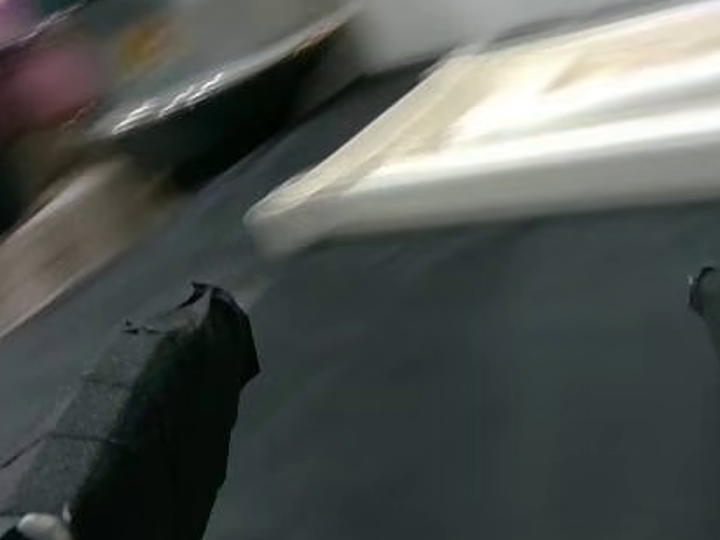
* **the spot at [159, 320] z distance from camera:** 0.09 metres
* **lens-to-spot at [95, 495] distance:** 0.07 metres
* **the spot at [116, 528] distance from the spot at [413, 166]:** 0.48 metres
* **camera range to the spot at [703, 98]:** 0.42 metres
